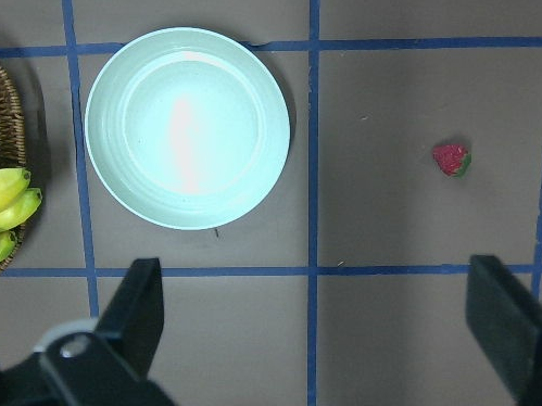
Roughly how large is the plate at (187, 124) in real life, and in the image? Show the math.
True span ~ 19.8 cm
Edges: (113, 55), (259, 201)
Span in pixels = sqrt((259 - 113)**2 + (201 - 55)**2) = 206 px
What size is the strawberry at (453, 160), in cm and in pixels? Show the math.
True span ~ 3.2 cm
Edges: (436, 160), (470, 160)
Span in pixels = 470 - 436 = 34 px
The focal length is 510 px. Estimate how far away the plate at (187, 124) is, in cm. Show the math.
Depth = focal length * true span / span in pixels = 510 * 19.8 / 206 = 49.0 cm
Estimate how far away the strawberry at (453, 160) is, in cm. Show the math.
Depth = focal length * true span / span in pixels = 510 * 3.2 / 34 = 48.0 cm
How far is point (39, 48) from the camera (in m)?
0.50
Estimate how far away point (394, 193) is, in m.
0.53
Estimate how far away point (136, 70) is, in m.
0.49
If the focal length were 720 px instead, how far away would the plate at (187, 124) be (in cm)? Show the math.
Depth = focal length * true span / span in pixels = 720 * 19.8 / 206 = 69.2 cm
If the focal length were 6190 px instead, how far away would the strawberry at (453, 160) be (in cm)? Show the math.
Depth = focal length * true span / span in pixels = 6190 * 3.2 / 34 = 582.6 cm
